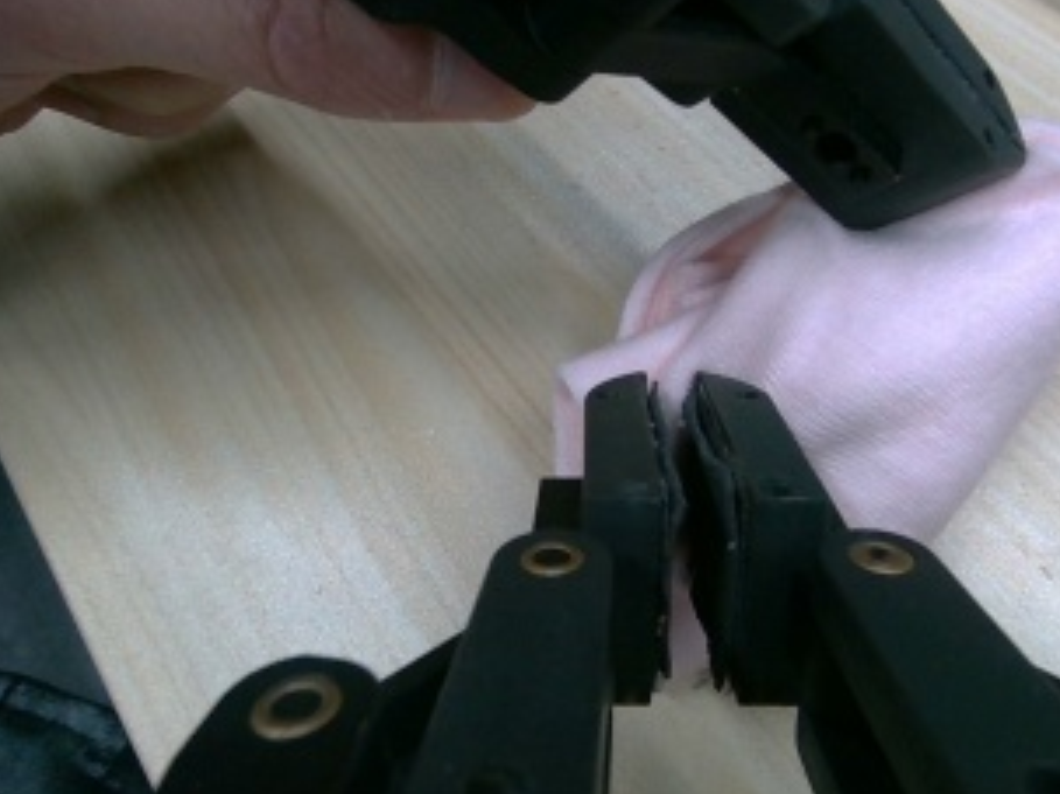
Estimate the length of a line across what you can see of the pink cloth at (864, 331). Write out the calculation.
True size ≈ 4.8 cm
Edges: (706, 221), (1008, 431)
Size in pixels = √((1008 - 706)² + (431 - 221)²) = 368 px
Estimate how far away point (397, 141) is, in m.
0.156
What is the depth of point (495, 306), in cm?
13.9
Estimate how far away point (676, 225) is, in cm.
14.3
